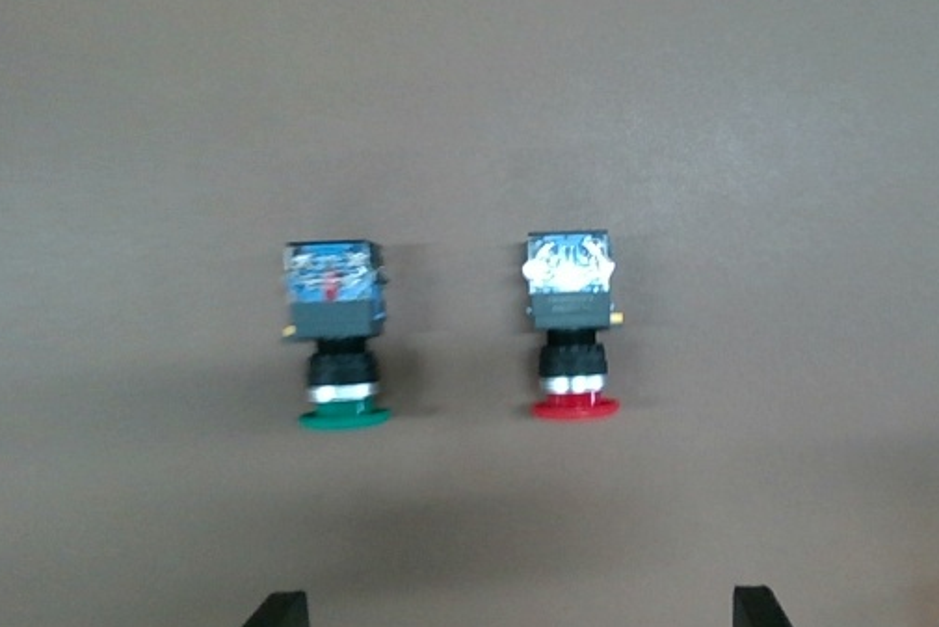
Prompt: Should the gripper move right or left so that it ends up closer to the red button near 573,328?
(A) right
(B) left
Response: A

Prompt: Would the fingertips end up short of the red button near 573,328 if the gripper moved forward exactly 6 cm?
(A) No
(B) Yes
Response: B

